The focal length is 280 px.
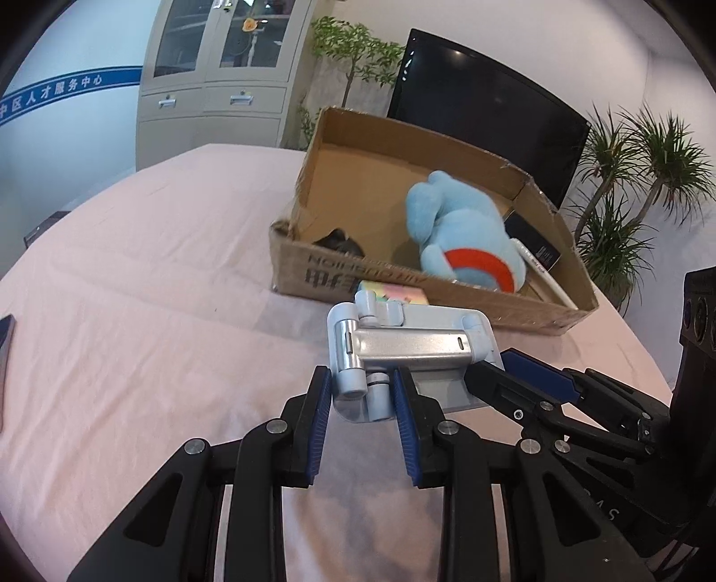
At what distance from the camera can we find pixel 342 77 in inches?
41.10

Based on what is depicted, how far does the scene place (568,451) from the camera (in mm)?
63

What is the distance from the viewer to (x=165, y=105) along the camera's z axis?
787mm

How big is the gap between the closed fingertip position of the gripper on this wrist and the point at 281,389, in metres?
0.087

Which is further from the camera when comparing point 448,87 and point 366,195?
point 448,87

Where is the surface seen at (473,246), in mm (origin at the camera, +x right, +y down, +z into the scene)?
(112, -54, 247)

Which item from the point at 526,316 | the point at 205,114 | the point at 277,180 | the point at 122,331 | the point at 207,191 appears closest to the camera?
the point at 122,331

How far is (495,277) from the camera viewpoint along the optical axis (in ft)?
0.821

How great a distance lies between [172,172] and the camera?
49.0 centimetres

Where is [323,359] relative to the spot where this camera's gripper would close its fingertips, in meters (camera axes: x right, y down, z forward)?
(-0.029, 0.012, 0.092)

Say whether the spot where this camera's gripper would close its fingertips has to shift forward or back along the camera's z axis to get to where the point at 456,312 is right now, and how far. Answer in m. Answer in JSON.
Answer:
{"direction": "forward", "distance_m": 0.029}

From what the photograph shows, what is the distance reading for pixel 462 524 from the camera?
4.2cm

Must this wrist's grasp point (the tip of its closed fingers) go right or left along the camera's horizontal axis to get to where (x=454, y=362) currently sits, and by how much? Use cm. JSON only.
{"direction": "right", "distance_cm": 4.9}

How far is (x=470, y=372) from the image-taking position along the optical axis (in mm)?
132

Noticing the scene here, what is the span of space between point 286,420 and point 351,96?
148.6cm

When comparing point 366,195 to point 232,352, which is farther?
point 366,195

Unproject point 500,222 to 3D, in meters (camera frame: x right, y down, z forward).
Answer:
(0.177, -0.099, 0.302)

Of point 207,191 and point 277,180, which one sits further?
point 277,180

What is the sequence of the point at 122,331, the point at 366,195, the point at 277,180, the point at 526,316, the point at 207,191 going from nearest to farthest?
the point at 122,331
the point at 526,316
the point at 366,195
the point at 207,191
the point at 277,180

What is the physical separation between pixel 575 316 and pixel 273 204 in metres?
0.492

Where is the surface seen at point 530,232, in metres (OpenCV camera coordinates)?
(0.249, -0.101, 0.335)

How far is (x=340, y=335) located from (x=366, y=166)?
1.267ft

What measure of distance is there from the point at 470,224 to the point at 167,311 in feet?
1.012

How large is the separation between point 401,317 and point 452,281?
103 millimetres

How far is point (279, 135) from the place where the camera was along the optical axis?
959 mm

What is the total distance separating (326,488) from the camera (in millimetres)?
142

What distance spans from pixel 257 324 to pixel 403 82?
3.865 feet
